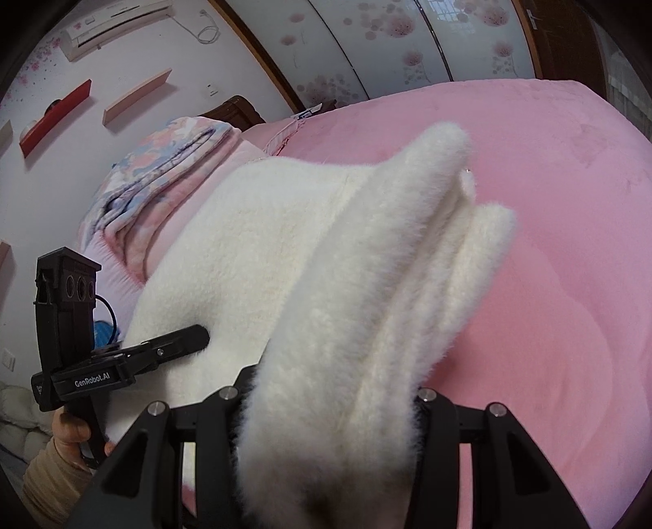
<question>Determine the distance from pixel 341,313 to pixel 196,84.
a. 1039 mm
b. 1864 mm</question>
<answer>b. 1864 mm</answer>
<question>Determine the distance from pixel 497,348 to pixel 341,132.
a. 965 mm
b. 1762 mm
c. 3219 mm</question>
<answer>a. 965 mm</answer>
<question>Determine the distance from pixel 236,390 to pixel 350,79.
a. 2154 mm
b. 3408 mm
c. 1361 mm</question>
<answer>a. 2154 mm</answer>
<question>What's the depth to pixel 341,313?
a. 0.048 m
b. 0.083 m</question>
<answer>b. 0.083 m</answer>
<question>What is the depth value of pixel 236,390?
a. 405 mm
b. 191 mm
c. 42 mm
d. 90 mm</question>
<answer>d. 90 mm</answer>
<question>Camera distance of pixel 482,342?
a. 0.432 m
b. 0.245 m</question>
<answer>b. 0.245 m</answer>
